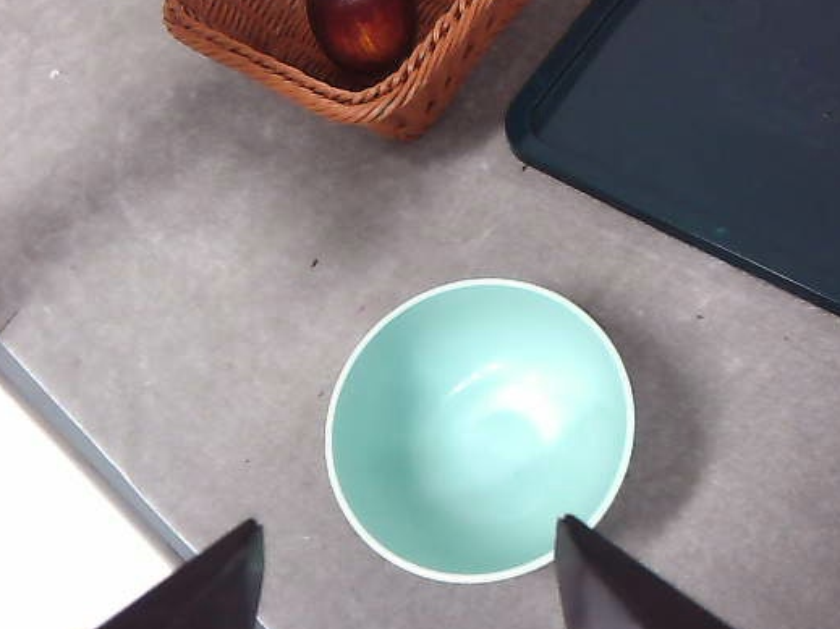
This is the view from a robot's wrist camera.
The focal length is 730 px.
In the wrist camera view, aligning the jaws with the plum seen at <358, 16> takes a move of 2 centimetres left and 10 centimetres up.
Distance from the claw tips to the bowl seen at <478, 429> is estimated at 21 centimetres.
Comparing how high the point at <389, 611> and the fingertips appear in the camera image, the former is lower.
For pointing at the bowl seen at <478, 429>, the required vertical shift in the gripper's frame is down.
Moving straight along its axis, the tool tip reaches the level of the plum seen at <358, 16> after 31 centimetres.
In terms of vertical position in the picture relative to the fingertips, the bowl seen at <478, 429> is further up.
